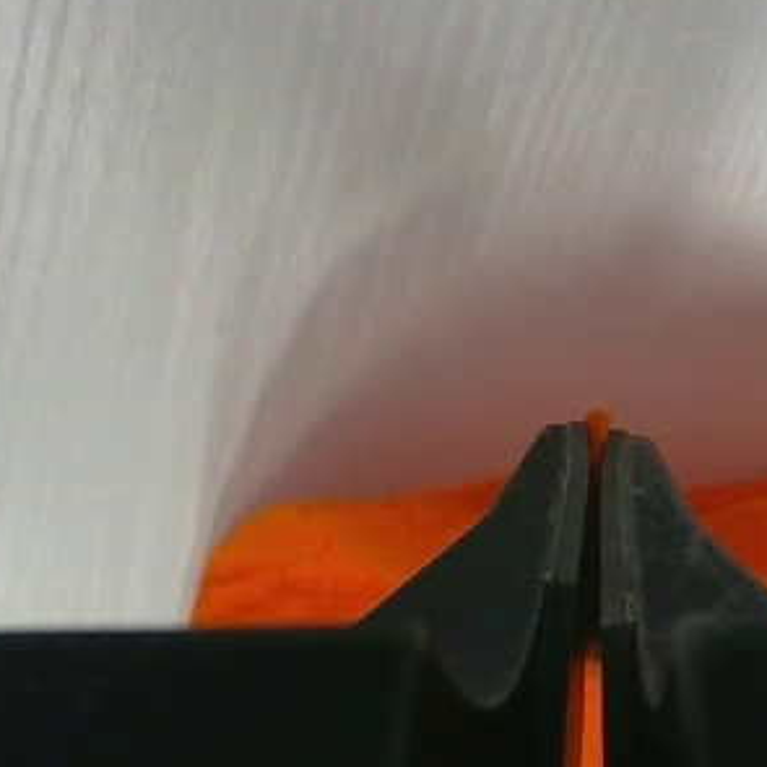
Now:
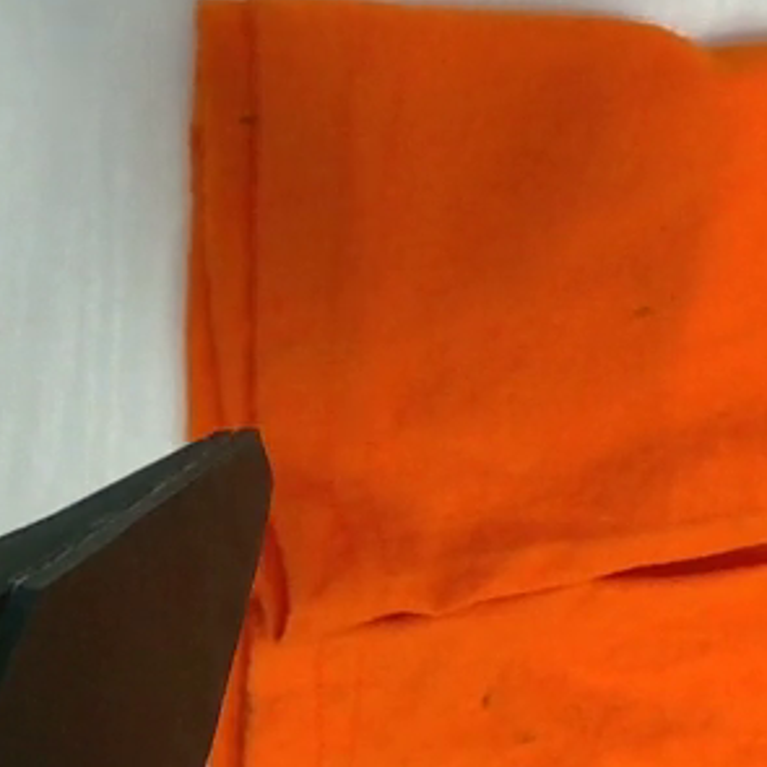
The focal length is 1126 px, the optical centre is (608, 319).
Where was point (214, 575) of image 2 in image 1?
on the gripper
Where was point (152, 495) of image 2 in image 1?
on the gripper
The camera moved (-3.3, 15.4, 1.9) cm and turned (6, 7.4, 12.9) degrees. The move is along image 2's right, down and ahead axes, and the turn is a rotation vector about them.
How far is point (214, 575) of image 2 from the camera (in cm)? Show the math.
Same point in image 1: it moves with the camera, so can't triangulate
Depth by eye ≈ 12.9 cm
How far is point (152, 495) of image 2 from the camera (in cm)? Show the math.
Same point in image 1: it moves with the camera, so can't triangulate
Depth by eye ≈ 11.5 cm
